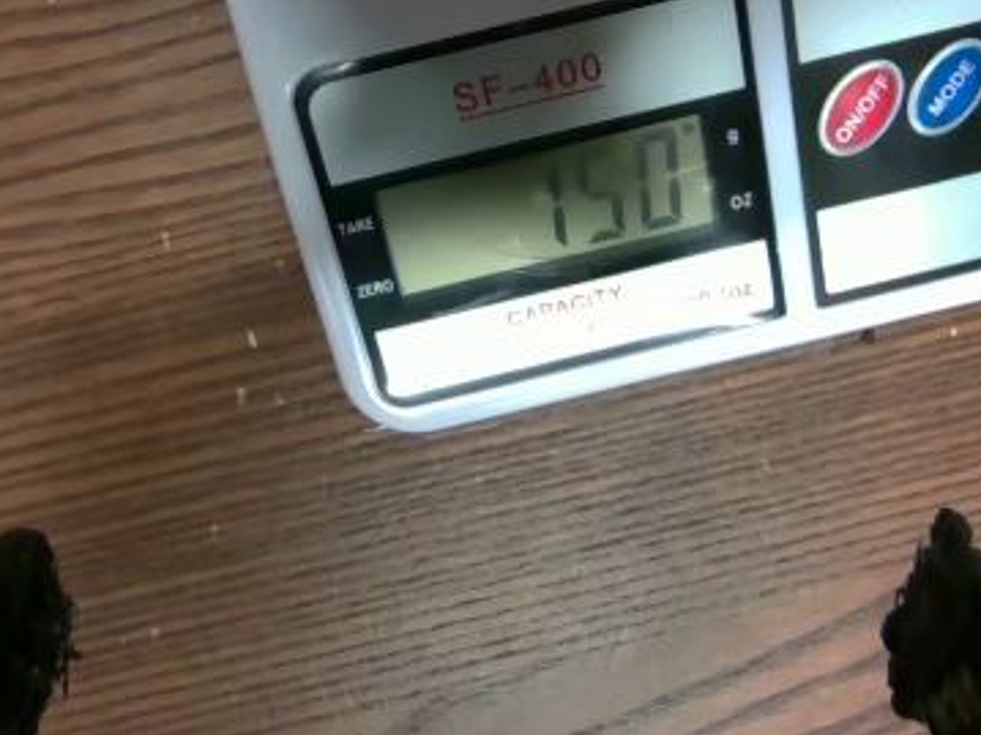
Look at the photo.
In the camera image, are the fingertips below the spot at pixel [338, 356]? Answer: Yes.
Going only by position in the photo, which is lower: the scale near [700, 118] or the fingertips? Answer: The fingertips are lower in the photo.
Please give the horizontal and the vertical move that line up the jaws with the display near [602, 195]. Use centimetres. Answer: 1.7 cm to the right and 2.2 cm up.
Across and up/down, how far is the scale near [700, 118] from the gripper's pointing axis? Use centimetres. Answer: It's 3.2 cm to the right and 3.3 cm up in the gripper's frame.
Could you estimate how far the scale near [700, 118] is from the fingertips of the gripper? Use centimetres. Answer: 7.8 cm in a straight line.
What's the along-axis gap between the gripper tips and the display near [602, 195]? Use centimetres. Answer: About 6.0 cm along the axis.
